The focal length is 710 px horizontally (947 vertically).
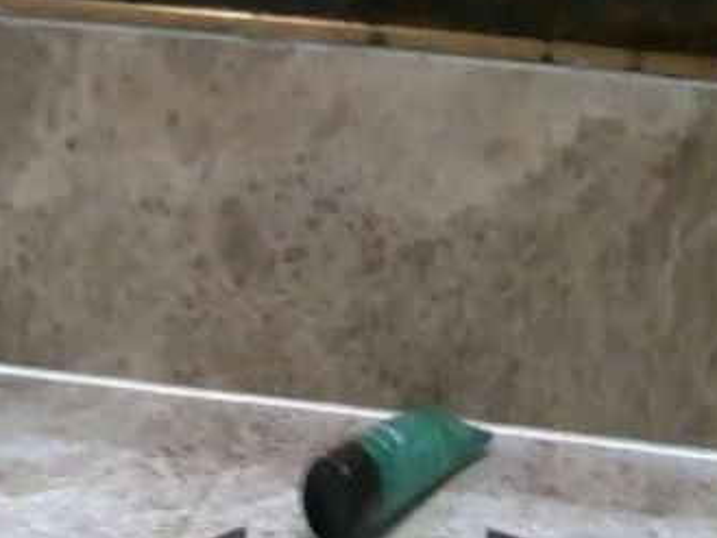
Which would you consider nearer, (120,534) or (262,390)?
(120,534)

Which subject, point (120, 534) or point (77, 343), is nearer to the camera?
point (120, 534)

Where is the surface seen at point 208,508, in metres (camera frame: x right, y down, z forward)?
(-0.056, 0.066, 0.254)

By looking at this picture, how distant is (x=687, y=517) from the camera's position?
0.915 ft

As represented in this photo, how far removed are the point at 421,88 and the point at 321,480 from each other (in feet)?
0.442

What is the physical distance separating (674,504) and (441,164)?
0.464 ft

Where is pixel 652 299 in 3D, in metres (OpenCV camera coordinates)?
(0.128, 0.010, 0.313)

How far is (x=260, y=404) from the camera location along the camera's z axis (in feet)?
1.069

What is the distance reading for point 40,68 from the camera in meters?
0.309

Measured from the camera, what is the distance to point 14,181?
0.318 m

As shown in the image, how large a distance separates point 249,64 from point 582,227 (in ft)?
0.499

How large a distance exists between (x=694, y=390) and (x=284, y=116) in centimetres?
20.3

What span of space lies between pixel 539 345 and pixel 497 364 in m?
0.019

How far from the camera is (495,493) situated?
28.3 cm

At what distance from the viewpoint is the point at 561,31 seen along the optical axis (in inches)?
11.78

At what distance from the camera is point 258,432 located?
306 mm

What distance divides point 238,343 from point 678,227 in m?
0.196

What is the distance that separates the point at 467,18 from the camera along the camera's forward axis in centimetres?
30.0

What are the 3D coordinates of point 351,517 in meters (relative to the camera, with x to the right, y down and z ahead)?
(-0.002, 0.063, 0.234)

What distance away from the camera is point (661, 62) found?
0.299 metres
